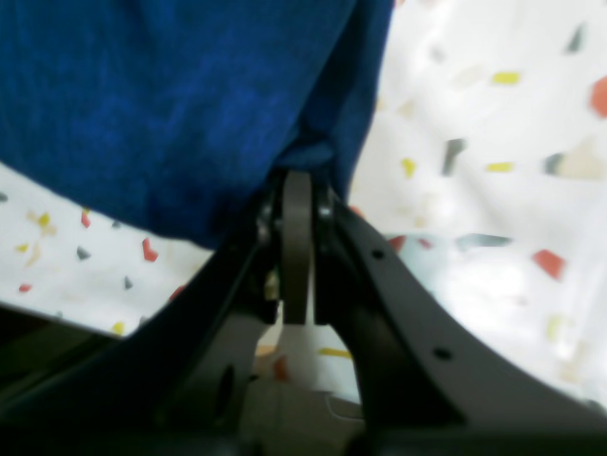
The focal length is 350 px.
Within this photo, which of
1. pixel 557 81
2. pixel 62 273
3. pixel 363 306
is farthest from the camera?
pixel 62 273

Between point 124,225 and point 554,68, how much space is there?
0.632 ft

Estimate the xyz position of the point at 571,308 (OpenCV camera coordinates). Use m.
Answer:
(0.100, 0.030, 0.128)

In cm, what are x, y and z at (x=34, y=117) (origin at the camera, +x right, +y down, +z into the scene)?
(-12.8, -5.2, 16.3)

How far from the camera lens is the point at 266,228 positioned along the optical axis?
0.304 feet

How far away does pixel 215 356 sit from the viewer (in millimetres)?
62

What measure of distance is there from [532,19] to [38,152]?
0.214 meters

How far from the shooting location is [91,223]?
7.16 inches

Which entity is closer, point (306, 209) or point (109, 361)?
point (109, 361)

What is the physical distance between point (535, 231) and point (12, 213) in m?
0.262

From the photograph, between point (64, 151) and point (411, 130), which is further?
point (64, 151)

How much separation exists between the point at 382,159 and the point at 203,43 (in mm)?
79

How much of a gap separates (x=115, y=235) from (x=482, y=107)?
0.177 m

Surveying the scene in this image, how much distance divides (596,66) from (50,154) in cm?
22.4

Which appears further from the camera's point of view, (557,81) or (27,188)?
(27,188)

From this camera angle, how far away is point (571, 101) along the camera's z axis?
0.378 feet

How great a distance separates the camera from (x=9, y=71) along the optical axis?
161mm

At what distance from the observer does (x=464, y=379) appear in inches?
2.05

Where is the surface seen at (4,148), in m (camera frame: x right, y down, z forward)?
(-0.157, -0.042, 0.180)

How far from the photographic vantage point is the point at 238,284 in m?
0.074

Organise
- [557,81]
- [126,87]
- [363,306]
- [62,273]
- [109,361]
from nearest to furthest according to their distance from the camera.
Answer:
1. [109,361]
2. [363,306]
3. [557,81]
4. [126,87]
5. [62,273]

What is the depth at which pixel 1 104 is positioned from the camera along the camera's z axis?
169 mm

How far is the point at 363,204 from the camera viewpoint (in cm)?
14.2
